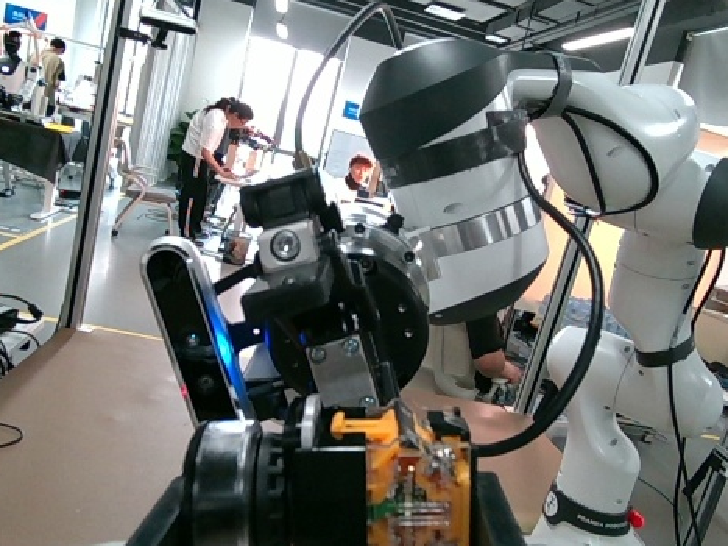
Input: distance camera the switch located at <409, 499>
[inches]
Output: 5.4
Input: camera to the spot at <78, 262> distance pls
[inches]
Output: 54.3
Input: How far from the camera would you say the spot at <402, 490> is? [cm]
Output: 13.7
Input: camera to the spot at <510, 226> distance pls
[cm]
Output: 39.6
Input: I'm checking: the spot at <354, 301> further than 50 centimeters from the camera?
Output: No
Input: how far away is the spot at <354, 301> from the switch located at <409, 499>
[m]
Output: 0.168
